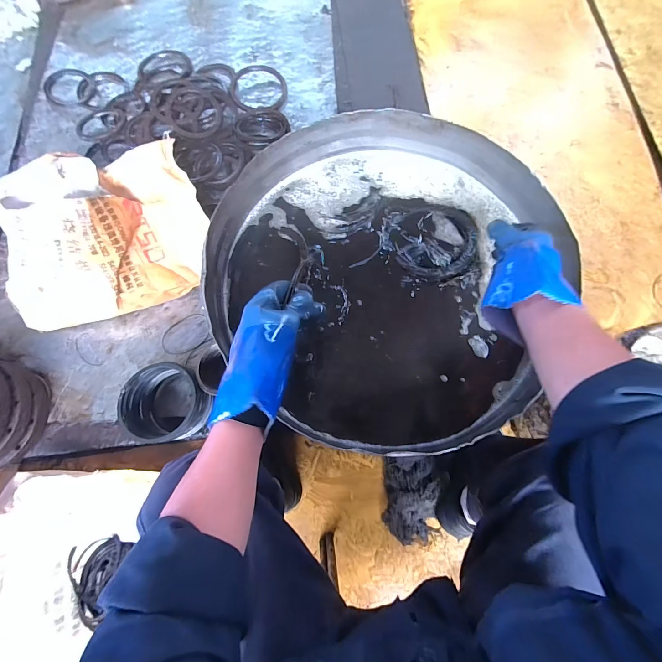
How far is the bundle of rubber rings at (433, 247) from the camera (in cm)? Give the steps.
Opposite edges: (393, 243), (477, 243)
True span ≈ 15.2 cm
Span in the image = 477 − 393 = 84 px
Focal length ≈ 320 px
Distance from the camera = focal length × true span / span in the image = 320 × 15.2 / 84 = 57.9 cm
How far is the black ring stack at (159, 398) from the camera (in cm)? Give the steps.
Opposite edges: (117, 402), (212, 402)
True span ≈ 21.8 cm
Span in the image = 212 − 117 = 95 px
Distance from the camera = focal length × true span / span in the image = 320 × 21.8 / 95 = 73.4 cm
